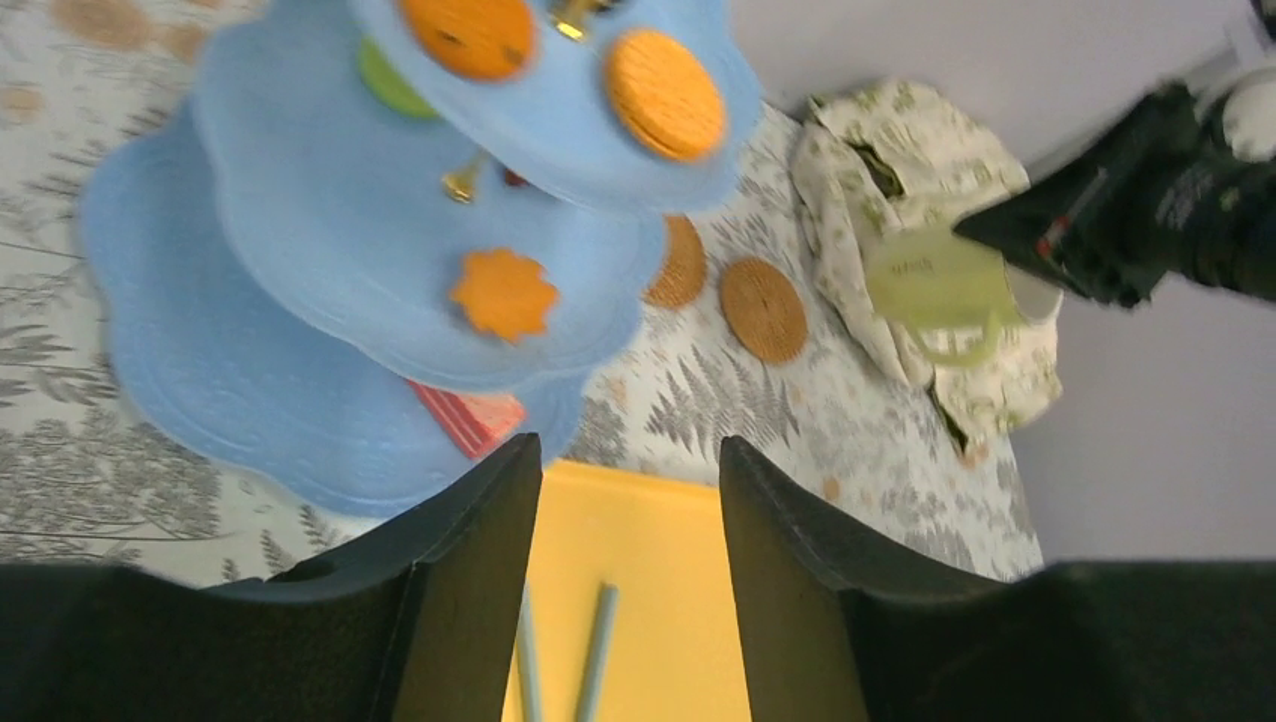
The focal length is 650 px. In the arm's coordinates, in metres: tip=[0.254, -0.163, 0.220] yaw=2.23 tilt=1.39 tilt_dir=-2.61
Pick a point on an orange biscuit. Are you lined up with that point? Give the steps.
Orange biscuit: at (476, 36)
Where the gripper would land if it went straight down: (386, 578)
Gap right in the picture: about -0.050 m (as if seen from straight overhead; perspective puts the point's pixel right of the landing spot)
Gap up in the picture: about 0.116 m
Picture right, in the arm's axes = (cos(yaw), sin(yaw)) = (cos(2.23), sin(2.23)) = (-0.612, 0.790)
Picture up, in the arm's axes = (-sin(yaw), cos(yaw)) = (-0.790, -0.612)
Move = gap right * picture right + gap up * picture up = -0.050 * (-0.612, 0.790) + 0.116 * (-0.790, -0.612) = (-0.061, -0.110) m
New position = tip + move = (0.254, -0.163) + (-0.061, -0.110) = (0.193, -0.273) m
Length of the move = sqrt((-0.061)^2 + (-0.110)^2) = 0.126 m
Lined up (within 0.02 m)? 0.126 >= 0.02, so no
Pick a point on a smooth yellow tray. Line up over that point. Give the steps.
Smooth yellow tray: at (626, 525)
Where the gripper would land if it went straight down: (386, 578)
Gap right in the picture: about 0.136 m
Gap up in the picture: about 0.043 m
Picture right, in the arm's axes = (cos(yaw), sin(yaw)) = (cos(2.23), sin(2.23)) = (-0.612, 0.790)
Picture up, in the arm's axes = (-sin(yaw), cos(yaw)) = (-0.790, -0.612)
Move = gap right * picture right + gap up * picture up = 0.136 * (-0.612, 0.790) + 0.043 * (-0.790, -0.612) = (-0.117, 0.081) m
New position = tip + move = (0.254, -0.163) + (-0.117, 0.081) = (0.137, -0.082) m
Length of the move = sqrt((-0.117)^2 + 0.081^2) = 0.142 m
Already lined up (within 0.02 m)? 0.142 >= 0.02, so no
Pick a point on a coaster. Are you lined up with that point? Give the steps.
Coaster: at (763, 312)
Where the gripper would land if it went straight down: (386, 578)
Gap right in the picture: about 0.271 m
Gap up in the picture: about 0.243 m
Picture right, in the arm's axes = (cos(yaw), sin(yaw)) = (cos(2.23), sin(2.23)) = (-0.612, 0.790)
Picture up, in the arm's axes = (-sin(yaw), cos(yaw)) = (-0.790, -0.612)
Move = gap right * picture right + gap up * picture up = 0.271 * (-0.612, 0.790) + 0.243 * (-0.790, -0.612) = (-0.358, 0.065) m
New position = tip + move = (0.254, -0.163) + (-0.358, 0.065) = (-0.104, -0.098) m
Length of the move = sqrt((-0.358)^2 + 0.065^2) = 0.364 m
Lined up (within 0.02 m)? 0.364 >= 0.02, so no
